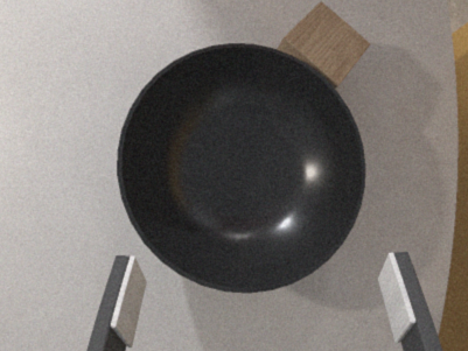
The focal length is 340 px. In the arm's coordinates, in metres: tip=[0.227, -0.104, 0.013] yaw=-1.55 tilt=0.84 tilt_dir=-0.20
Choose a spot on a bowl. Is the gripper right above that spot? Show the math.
Bowl: pixel (241, 168)
Spot straight below the gripper: (230, 253)
Gap right in the picture ≈ 0.009 m
Gap up in the picture ≈ 0.060 m
Picture right, in the arm's axes = (cos(yaw), sin(yaw)) = (cos(-1.55), sin(-1.55)) = (0.021, -1.000)
Picture up, in the arm's axes = (-sin(yaw), cos(yaw)) = (1.000, 0.021)
Move = gap right × picture right + gap up × picture up = 0.009 × (0.021, -1.000) + 0.060 × (1.000, 0.021) = (0.060, -0.008) m
Goal = tip + move = (0.227, -0.104) + (0.060, -0.008) = (0.287, -0.112) m
Distance to move = √(0.060² + (-0.008)²) = 0.061 m
Lined up (within 0.02 m)? 0.061 ≥ 0.02, so no
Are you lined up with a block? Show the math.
Block: pixel (325, 43)
Spot straight below the gripper: (230, 253)
Gap right in the picture ≈ 0.061 m
Gap up in the picture ≈ 0.144 m
Picture right, in the arm's axes = (cos(yaw), sin(yaw)) = (cos(-1.55), sin(-1.55)) = (0.021, -1.000)
Picture up, in the arm's axes = (-sin(yaw), cos(yaw)) = (1.000, 0.021)
Move = gap right × picture right + gap up × picture up = 0.061 × (0.021, -1.000) + 0.144 × (1.000, 0.021) = (0.145, -0.058) m
Goal = tip + move = (0.227, -0.104) + (0.145, -0.058) = (0.372, -0.162) m
Distance to move = √(0.145² + (-0.058)²) = 0.156 m
Lined up (within 0.02 m)? 0.156 ≥ 0.02, so no
